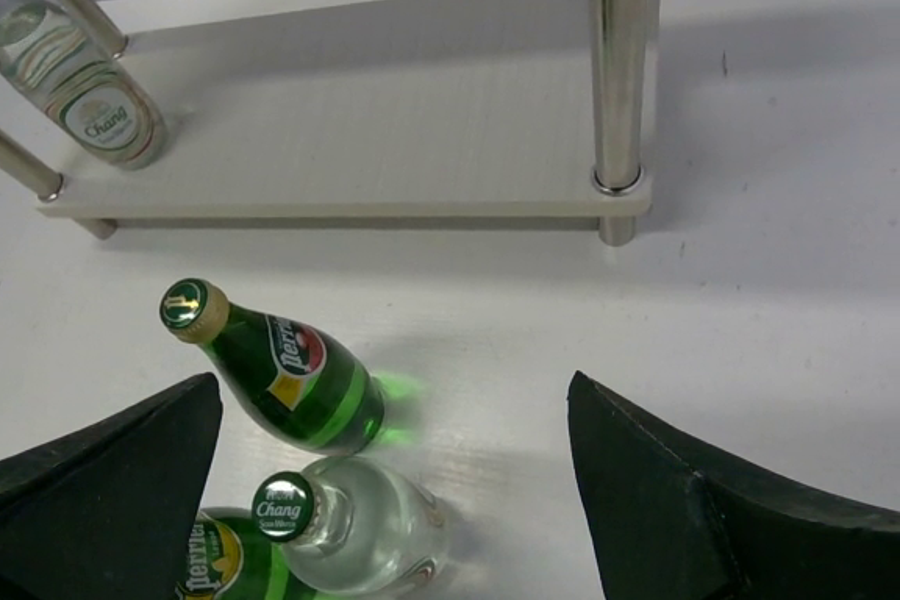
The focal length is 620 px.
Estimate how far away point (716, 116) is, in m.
0.438
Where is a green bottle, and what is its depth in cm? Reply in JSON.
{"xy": [294, 377], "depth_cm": 32.0}
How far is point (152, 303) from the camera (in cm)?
52.4
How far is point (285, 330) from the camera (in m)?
0.322
